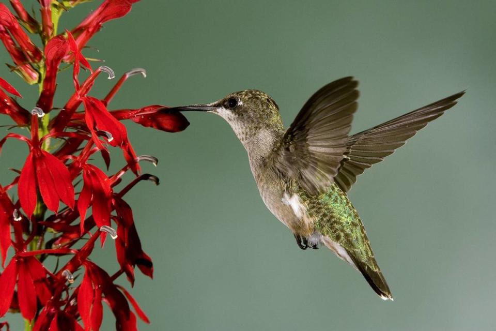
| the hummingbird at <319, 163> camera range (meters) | 0.239 |
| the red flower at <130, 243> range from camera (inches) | 8.4 |
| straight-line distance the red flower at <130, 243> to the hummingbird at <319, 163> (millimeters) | 58 |
